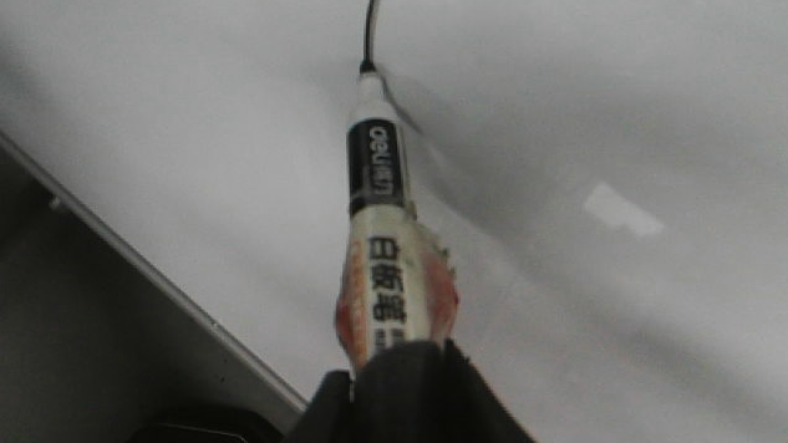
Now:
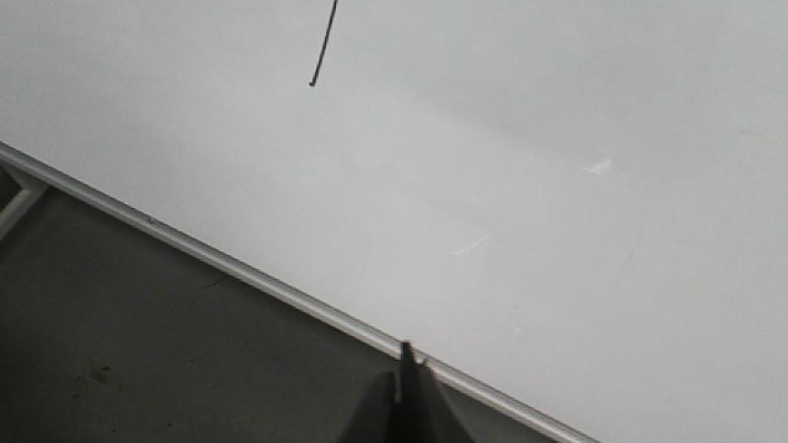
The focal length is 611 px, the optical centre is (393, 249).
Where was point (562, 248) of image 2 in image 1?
out of view
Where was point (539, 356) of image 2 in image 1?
out of view
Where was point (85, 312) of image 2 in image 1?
hidden
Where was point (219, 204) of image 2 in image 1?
[285, 347]
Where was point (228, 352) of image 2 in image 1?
hidden
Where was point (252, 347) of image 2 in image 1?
hidden
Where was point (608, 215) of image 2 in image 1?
out of view
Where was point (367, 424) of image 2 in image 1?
on the gripper
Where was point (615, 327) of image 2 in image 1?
out of view
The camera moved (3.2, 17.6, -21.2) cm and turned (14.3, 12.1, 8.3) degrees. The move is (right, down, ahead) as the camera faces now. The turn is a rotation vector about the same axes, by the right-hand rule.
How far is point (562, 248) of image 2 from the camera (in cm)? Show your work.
Same point in image 1: out of view, so can't triangulate
Estimated depth: about 40.0 cm
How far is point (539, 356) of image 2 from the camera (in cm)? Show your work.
Same point in image 1: out of view, so can't triangulate
Estimated depth: about 44.5 cm
